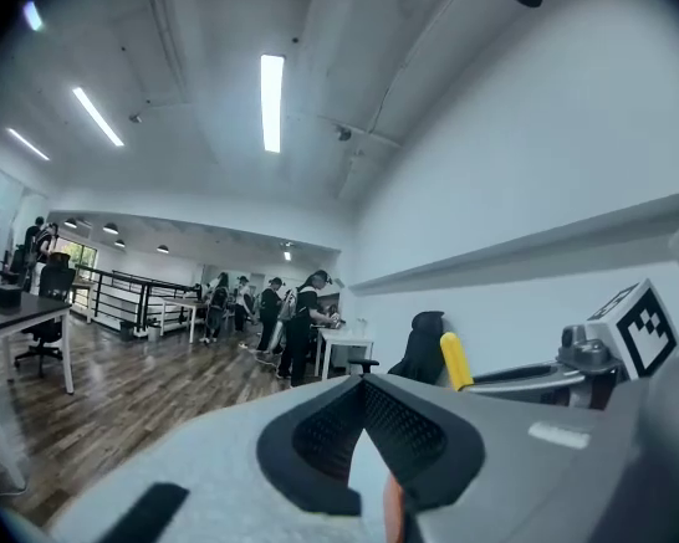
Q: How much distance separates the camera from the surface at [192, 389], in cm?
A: Roughly 148.6 centimeters.
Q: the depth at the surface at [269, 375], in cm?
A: Roughly 232.1 centimeters.
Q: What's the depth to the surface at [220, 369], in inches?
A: Roughly 85.0 inches.
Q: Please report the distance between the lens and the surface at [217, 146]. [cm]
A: Roughly 251.8 centimeters.
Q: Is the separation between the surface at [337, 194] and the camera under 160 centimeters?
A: No.
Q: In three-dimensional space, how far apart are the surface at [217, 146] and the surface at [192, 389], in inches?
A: Roughly 135.5 inches.
